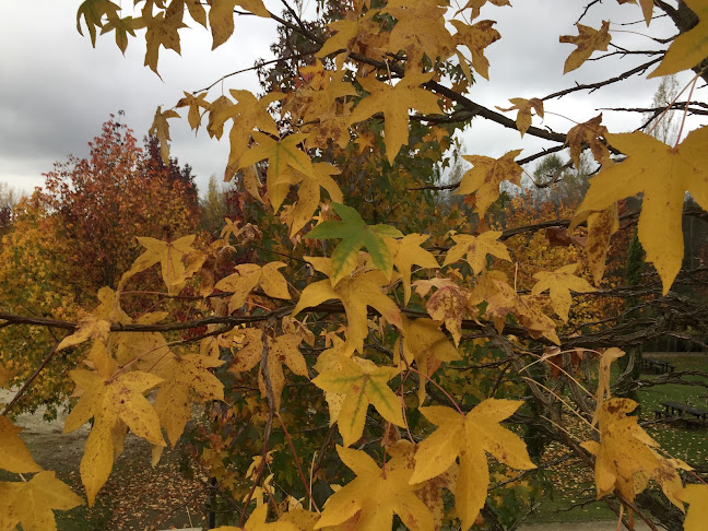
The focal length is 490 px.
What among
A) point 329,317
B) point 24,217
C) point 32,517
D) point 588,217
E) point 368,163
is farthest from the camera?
point 24,217

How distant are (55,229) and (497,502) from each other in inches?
463

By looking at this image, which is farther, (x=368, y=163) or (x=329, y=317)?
(x=368, y=163)

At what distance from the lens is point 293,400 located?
340 cm

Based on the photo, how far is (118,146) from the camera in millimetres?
13102

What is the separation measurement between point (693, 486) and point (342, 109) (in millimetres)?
1311

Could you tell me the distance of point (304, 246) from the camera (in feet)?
11.9

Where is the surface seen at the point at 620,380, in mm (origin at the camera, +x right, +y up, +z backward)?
(1092, -473, -2012)

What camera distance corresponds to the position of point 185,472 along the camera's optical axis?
12.7 feet

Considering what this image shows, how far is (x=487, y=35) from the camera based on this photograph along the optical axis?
4.48 feet

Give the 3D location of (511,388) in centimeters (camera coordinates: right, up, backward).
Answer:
(118, -92, -367)

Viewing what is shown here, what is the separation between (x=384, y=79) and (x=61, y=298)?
901 cm

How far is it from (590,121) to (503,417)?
3.04 ft

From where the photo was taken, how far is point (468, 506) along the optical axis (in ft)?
2.31

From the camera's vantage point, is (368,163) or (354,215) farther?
(368,163)

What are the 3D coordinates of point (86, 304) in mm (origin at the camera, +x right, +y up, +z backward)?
(-5559, -807, -10203)

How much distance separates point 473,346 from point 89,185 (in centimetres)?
1132

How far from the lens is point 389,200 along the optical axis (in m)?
3.65

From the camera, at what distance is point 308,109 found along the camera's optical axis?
1.46 m

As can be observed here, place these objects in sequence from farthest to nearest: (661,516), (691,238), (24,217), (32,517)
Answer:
(691,238)
(24,217)
(661,516)
(32,517)

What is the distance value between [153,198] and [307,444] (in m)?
10.9

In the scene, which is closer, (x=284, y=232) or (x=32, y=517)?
(x=32, y=517)

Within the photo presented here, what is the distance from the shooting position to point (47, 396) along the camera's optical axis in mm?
8297
